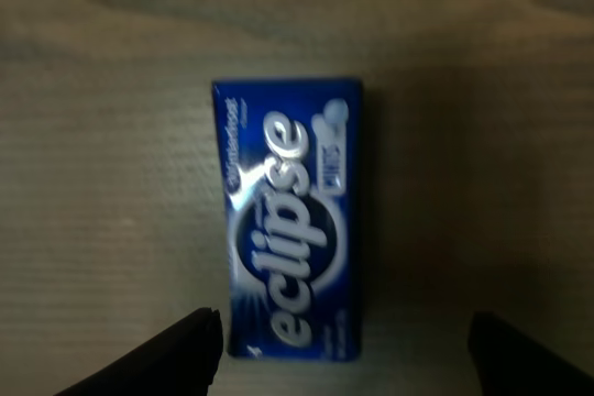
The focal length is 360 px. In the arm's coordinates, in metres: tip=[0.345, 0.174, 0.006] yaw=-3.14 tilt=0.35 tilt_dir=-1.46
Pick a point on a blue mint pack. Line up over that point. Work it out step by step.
Blue mint pack: pixel (294, 220)
Spot straight below the gripper: (351, 312)
Gap right in the image ≈ -0.015 m
Gap up in the image ≈ 0.026 m
Image right, in the arm's axes = (cos(yaw), sin(yaw)) = (cos(-3.14), sin(-3.14)) = (-1.000, -0.002)
Image up, in the arm's axes = (-sin(yaw), cos(yaw)) = (0.002, -1.000)
Move = gap right × image right + gap up × image up = -0.015 × (-1.000, -0.002) + 0.026 × (0.002, -1.000) = (0.015, -0.026) m
Goal = tip + move = (0.345, 0.174) + (0.015, -0.026) = (0.360, 0.148) m
Distance to move = √(0.015² + (-0.026)²) = 0.030 m
Lined up before moving (within 0.02 m)? 0.030 ≥ 0.02, so no
